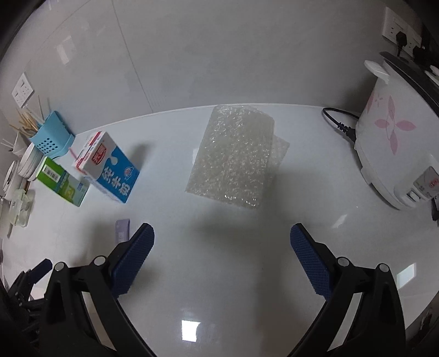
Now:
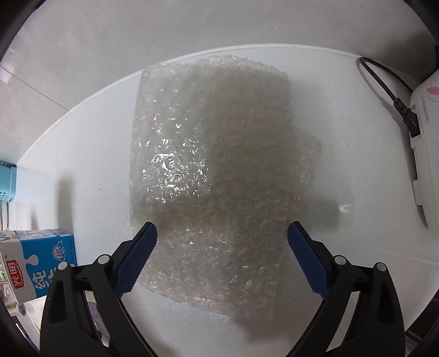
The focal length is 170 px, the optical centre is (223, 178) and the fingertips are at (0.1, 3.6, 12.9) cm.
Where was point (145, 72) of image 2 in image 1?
[216, 107]
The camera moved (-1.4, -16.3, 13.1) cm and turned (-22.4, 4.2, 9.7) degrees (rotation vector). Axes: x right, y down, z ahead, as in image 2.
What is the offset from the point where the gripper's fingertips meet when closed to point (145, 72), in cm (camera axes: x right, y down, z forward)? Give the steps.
Match in image 1: (216, 107)
Lens distortion: too large to triangulate
Depth ~ 13.5 cm
Right of the camera ~ -8.1 cm
Down from the camera ~ -10.9 cm
From the fingertips = (right, down, depth) - fingertips = (-8.1, -10.9, 13.5) - (0.1, 3.6, 12.9) = (-8.2, -14.5, 0.6) cm
Would closing now pinch that exact spot? no
